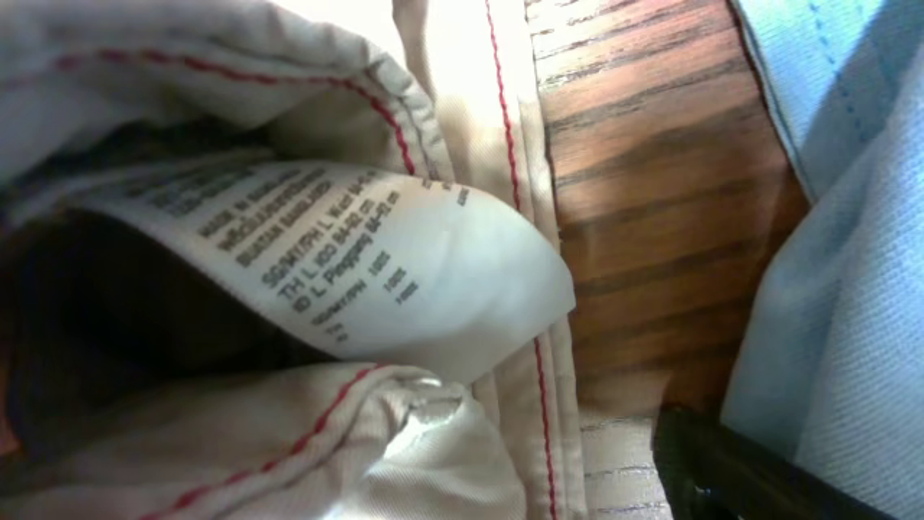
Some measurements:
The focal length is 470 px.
Input: how much to move the arm left or right and up or down so it lines up with the white label
Output: Left: 12 millimeters, up: 39 millimeters.
Input: how much to move the arm left or right and up or down so it lines up with the light-blue garment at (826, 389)
Output: Right: 52 millimeters, up: 28 millimeters.
